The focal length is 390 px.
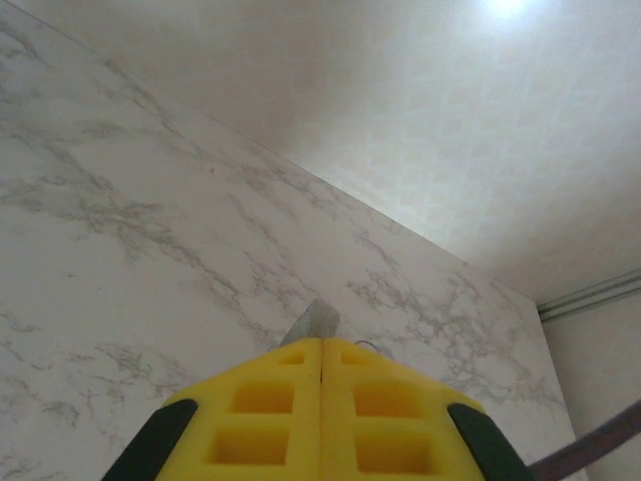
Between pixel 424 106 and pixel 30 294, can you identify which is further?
pixel 424 106

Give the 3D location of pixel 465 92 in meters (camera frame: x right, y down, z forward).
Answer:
(0.179, -0.182, 0.480)

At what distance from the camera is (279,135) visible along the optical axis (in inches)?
21.76

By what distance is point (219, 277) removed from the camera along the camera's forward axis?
426 millimetres

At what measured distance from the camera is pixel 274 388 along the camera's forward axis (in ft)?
0.238

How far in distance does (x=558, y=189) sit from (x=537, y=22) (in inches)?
11.18

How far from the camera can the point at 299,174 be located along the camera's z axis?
0.590 meters

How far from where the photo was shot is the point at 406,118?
518 millimetres

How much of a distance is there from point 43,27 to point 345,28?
1.115 feet

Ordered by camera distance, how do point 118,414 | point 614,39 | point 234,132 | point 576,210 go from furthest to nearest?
point 576,210, point 234,132, point 614,39, point 118,414

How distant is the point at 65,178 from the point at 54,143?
41 millimetres

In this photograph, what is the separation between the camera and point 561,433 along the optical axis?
2.302ft

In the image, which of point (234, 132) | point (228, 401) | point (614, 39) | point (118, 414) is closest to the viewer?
point (228, 401)

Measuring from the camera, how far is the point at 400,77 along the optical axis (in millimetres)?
470

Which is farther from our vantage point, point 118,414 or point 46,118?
point 46,118

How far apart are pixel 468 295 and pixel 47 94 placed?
2.278 feet

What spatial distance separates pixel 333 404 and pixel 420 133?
1.700 feet

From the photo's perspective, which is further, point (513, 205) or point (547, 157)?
point (513, 205)

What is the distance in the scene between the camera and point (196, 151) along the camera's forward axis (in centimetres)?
48.9

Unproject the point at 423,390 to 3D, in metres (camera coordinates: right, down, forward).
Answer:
(0.018, 0.026, 0.069)

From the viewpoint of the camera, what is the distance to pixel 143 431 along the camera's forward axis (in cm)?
5.8

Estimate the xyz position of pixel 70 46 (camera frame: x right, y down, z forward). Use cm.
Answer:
(-28.8, -22.4, 44.6)

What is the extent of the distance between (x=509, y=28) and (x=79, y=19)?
473 mm
